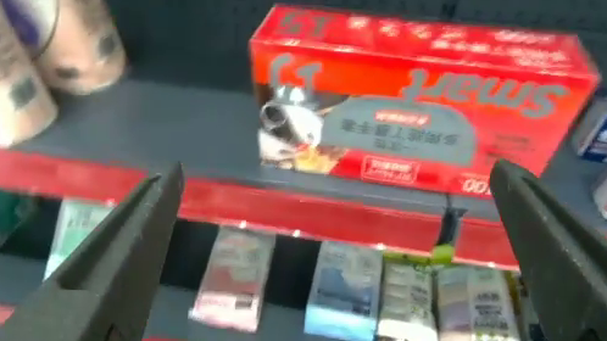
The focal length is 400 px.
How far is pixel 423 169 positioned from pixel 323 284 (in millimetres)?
430

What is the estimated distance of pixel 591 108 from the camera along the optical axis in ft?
1.28

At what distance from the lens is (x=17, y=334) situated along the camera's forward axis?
6.4 centimetres

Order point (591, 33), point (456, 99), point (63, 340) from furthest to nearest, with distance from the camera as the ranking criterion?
point (591, 33) > point (456, 99) > point (63, 340)

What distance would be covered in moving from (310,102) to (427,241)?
163mm

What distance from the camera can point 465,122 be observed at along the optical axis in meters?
0.31

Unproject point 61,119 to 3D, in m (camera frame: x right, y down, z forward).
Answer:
(-0.258, -0.054, 0.422)

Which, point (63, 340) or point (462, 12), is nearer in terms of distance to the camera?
point (63, 340)

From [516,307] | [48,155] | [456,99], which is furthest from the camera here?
[516,307]

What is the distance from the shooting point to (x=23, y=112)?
1.237 feet

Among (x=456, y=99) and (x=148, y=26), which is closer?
(x=456, y=99)

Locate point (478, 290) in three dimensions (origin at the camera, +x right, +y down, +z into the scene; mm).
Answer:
(319, 219, 708)

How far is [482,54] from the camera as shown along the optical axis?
0.943ft

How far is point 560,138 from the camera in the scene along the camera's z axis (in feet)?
0.99

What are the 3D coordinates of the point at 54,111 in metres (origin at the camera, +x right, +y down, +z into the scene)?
(-0.259, -0.061, 0.412)

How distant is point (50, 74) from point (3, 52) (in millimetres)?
95

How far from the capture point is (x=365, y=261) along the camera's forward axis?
75.6 cm

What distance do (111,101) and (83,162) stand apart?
0.10 metres

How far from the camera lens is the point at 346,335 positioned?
68.7cm

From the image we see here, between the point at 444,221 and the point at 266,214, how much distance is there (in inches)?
6.34

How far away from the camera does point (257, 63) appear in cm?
30.3

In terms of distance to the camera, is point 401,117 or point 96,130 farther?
point 96,130

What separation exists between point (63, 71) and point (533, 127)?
46.4cm
